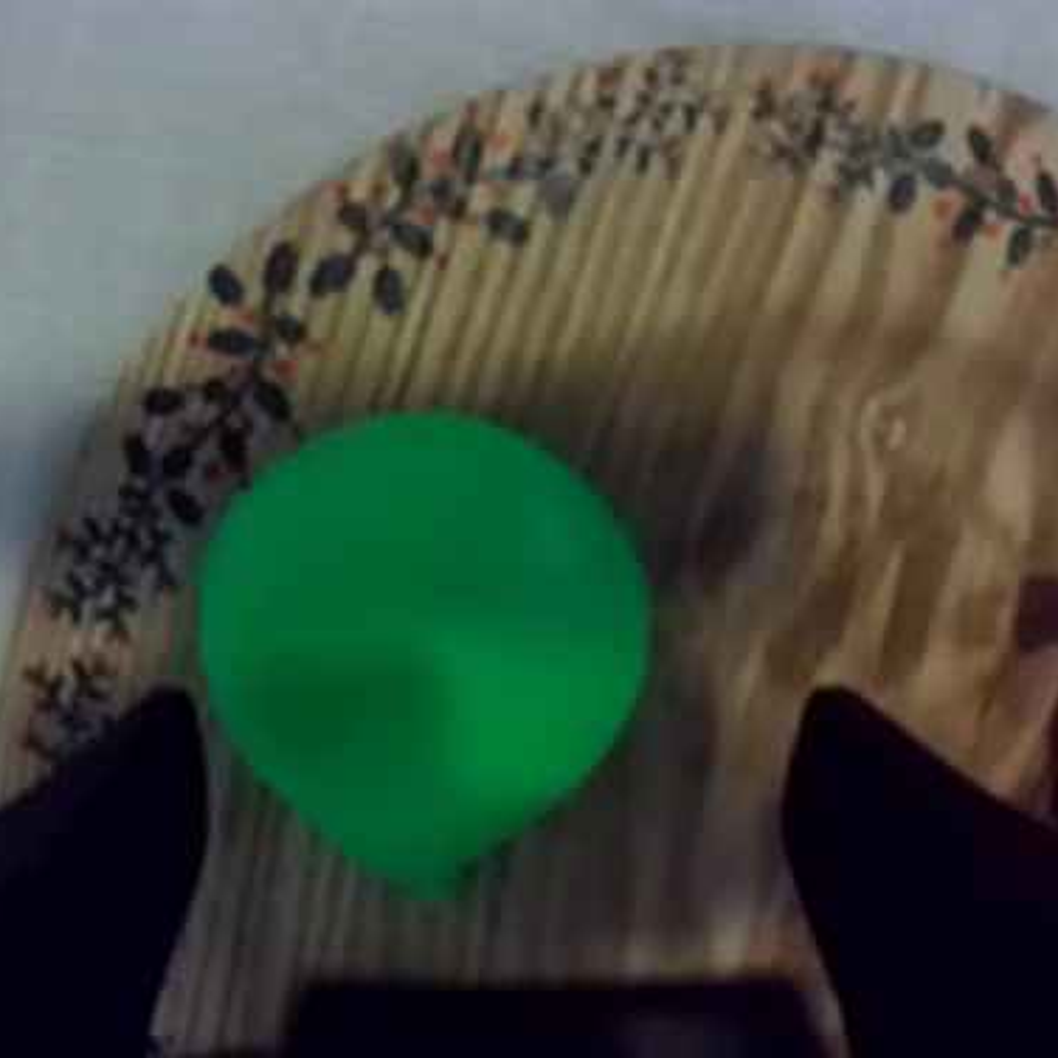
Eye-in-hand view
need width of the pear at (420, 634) About 6.6 cm.
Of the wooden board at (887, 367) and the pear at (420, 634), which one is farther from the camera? The wooden board.
